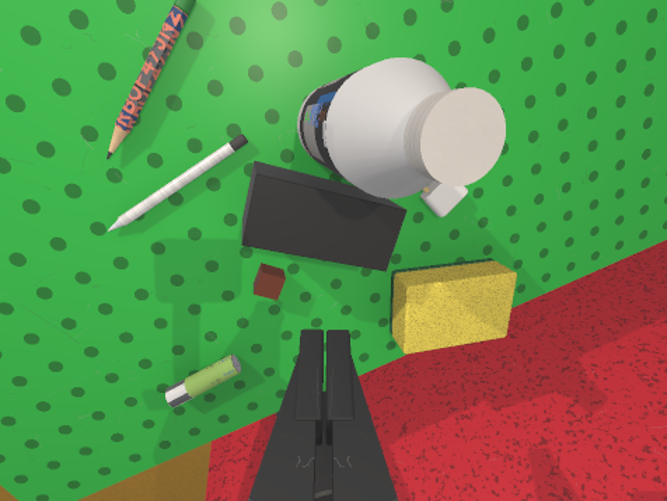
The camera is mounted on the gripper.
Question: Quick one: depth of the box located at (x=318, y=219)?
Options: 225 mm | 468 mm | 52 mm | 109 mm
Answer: 225 mm

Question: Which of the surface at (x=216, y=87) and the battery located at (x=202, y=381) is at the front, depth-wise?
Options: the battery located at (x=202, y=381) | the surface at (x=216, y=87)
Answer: the surface at (x=216, y=87)

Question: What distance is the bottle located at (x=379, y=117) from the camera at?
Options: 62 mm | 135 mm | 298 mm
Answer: 135 mm

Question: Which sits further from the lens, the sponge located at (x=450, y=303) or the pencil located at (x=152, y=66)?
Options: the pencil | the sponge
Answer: the sponge

